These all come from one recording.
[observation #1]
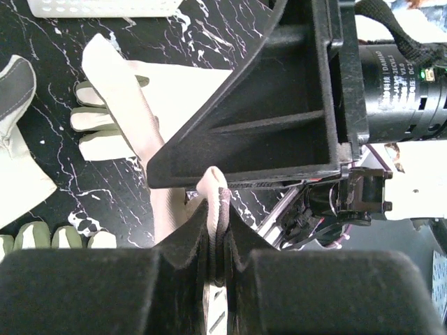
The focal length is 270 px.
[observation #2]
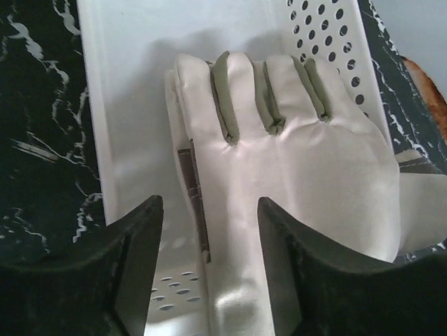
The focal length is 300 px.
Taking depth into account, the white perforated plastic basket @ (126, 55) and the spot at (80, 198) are 112 mm apart.
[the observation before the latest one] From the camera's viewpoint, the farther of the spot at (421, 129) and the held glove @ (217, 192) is the spot at (421, 129).
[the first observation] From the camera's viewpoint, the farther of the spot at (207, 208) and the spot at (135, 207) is the spot at (135, 207).
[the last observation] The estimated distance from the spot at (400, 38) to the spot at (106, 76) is 465 mm.
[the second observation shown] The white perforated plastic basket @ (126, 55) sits 225 mm from the camera.
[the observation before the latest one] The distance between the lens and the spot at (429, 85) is 135 mm.
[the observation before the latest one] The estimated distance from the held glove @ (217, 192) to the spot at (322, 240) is 489 mm.
